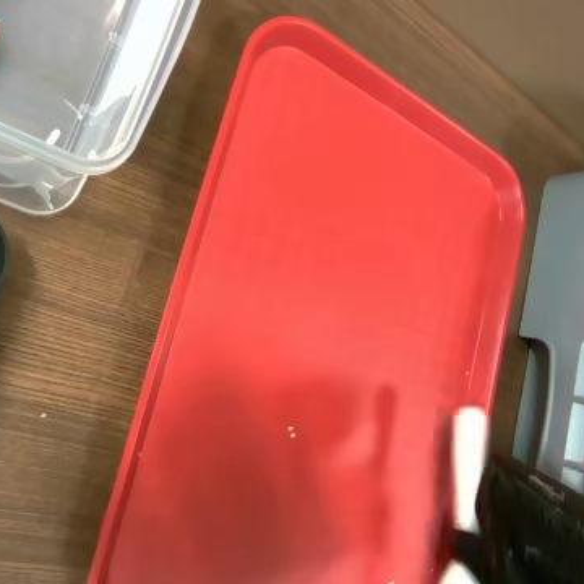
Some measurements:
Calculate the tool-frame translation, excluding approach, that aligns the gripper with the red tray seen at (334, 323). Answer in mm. right: 78 millimetres; down: 113 millimetres
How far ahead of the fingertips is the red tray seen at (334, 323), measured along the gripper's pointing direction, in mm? 258 millimetres
